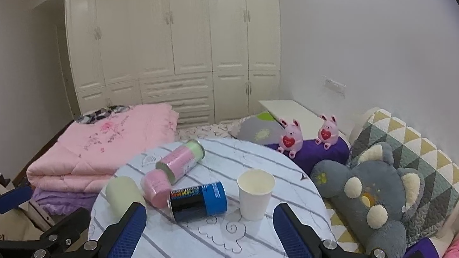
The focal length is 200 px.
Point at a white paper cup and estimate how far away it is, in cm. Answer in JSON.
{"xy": [255, 184], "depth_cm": 36.8}
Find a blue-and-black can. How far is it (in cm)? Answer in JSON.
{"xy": [202, 201], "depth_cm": 35.9}
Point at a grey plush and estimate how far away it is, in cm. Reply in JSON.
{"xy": [323, 177], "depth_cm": 77.3}
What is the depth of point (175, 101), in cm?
203.5
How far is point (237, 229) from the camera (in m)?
0.356
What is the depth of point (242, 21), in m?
1.658
